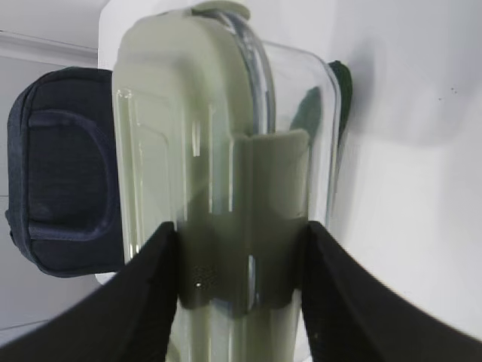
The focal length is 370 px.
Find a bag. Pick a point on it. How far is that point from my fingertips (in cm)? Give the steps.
Where the fingertips would meet: at (238, 245), depth: about 12.1 cm
Bag: at (64, 204), depth: about 37.6 cm
Ahead = object depth - fingertip depth = 37.6 - 12.1 = 25.5 cm
Right of the fingertips: about -17.9 cm
Down from the fingertips: about 1.1 cm
Distance = sqrt(ahead^2 + right^2 + down^2) = sqrt(25.5^2 + (-17.9)^2 + 1.1^2) = 31.2 cm
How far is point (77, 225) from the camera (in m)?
0.379
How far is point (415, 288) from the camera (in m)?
0.239
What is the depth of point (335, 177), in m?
0.291
